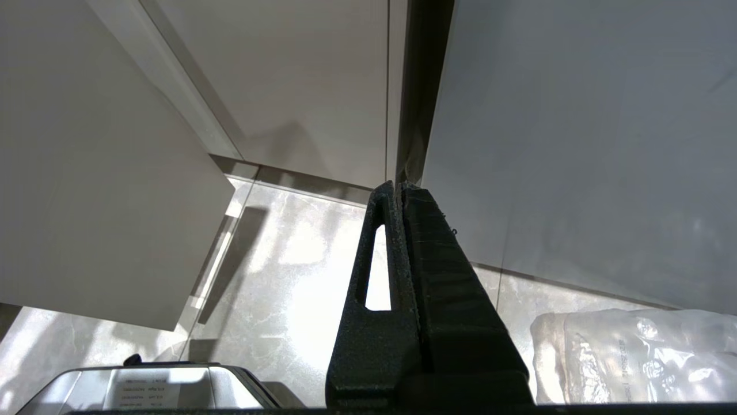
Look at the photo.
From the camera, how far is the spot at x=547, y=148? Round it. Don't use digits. Fifteen inches
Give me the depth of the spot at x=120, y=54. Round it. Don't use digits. Seventeen inches
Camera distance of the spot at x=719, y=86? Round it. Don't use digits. Ten inches
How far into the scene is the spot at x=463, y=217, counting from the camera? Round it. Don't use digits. Twenty-three inches
